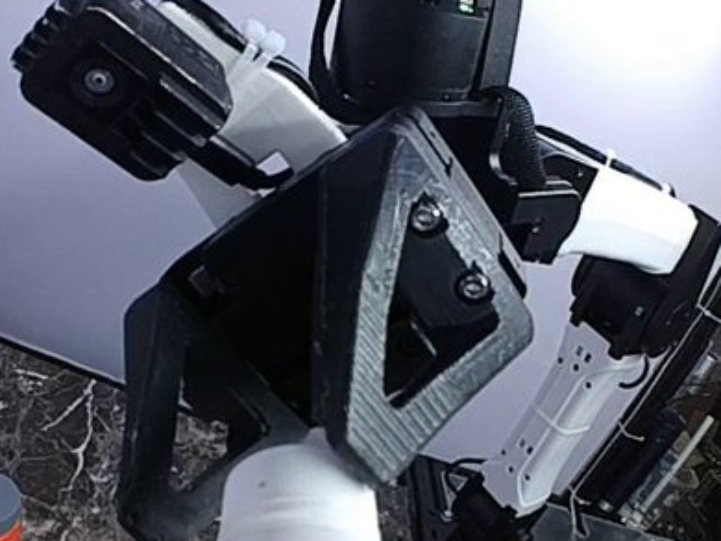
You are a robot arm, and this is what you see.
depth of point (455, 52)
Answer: Looks like 21.7 centimeters.
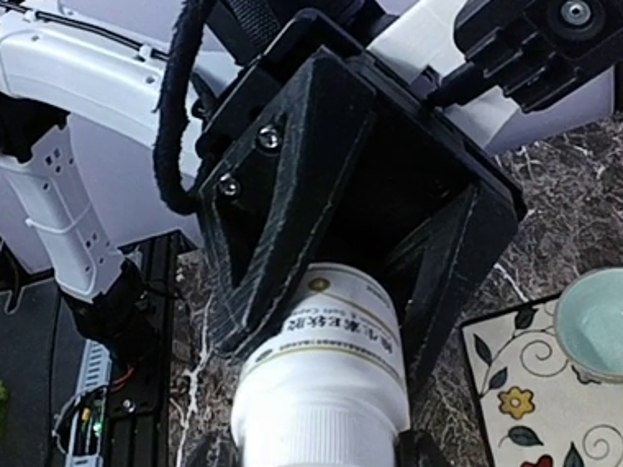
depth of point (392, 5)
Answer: Looks like 65.6 centimeters.
